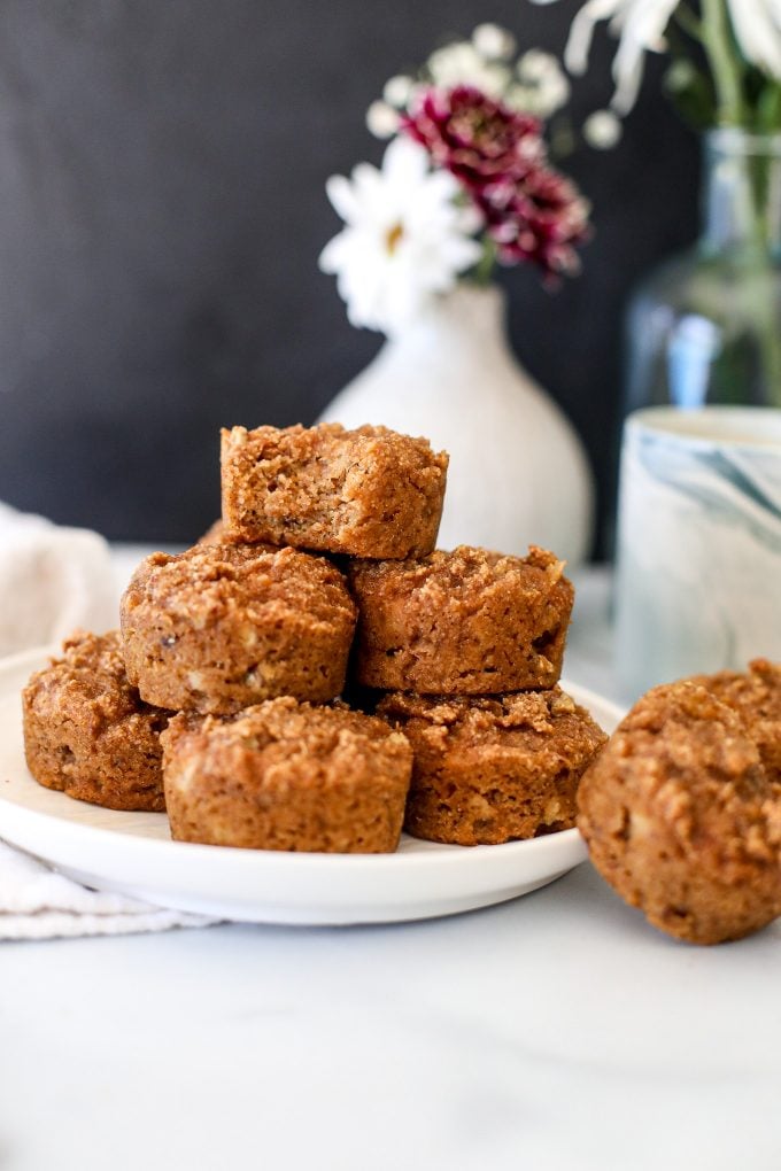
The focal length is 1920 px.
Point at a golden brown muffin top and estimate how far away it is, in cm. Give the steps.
Position in the image: (291, 743)
Edges: (164, 736), (410, 750)
Apparent span = √((410 - 164)² + (750 - 736)²) = 246 px
True span ≈ 6.4 cm
Distance from the camera = focal length · true span / apparent span = 1920 · 6.4 / 246 = 50.0 cm
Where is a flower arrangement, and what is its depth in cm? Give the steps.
Position in the image: (456, 181)
Edges: (360, 325), (542, 53)
Apparent span = √((542 - 360)² + (325 - 53)²) = 327 px
True span ≈ 12.3 cm
Distance from the camera = focal length · true span / apparent span = 1920 · 12.3 / 327 = 72.2 cm
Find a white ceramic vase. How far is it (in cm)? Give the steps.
Position in the image: (479, 428)
Edges: (407, 328), (580, 560)
Apparent span = √((580 - 407)² + (560 - 328)²) = 289 px
True span ≈ 11.2 cm
Distance from the camera = focal length · true span / apparent span = 1920 · 11.2 / 289 = 74.4 cm
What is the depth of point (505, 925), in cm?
51.3
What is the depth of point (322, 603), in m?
0.520
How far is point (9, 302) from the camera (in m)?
0.831
